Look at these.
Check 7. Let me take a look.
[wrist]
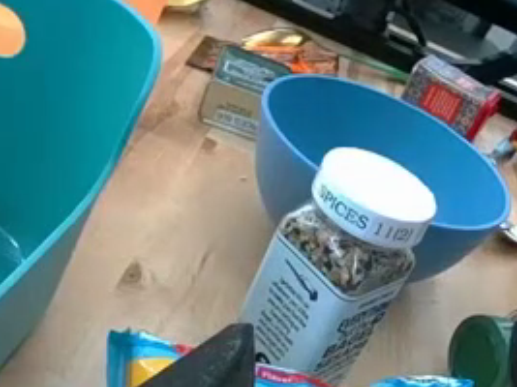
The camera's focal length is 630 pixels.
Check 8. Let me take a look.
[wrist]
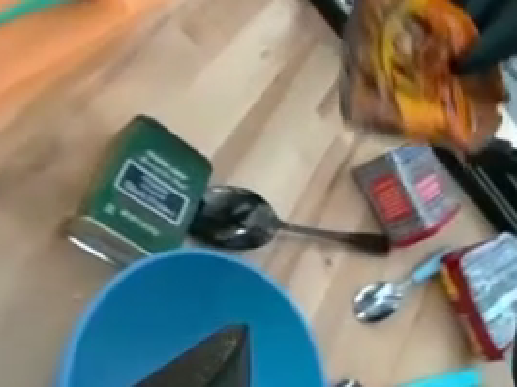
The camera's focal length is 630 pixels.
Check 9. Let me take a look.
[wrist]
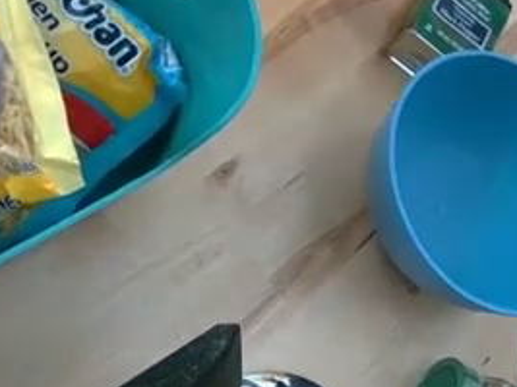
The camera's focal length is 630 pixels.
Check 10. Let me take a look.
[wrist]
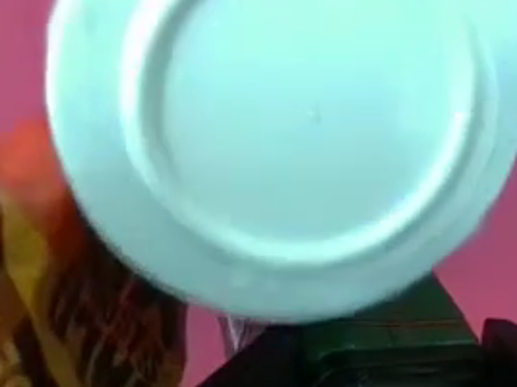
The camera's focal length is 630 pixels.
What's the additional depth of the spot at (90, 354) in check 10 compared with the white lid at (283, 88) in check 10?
It's 3.4 cm farther away.

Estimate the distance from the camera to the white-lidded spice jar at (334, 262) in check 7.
It's 21.7 cm away.

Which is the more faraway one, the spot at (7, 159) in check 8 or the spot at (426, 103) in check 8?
The spot at (7, 159) in check 8, by depth.

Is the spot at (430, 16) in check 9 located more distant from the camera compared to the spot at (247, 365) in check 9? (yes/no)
yes

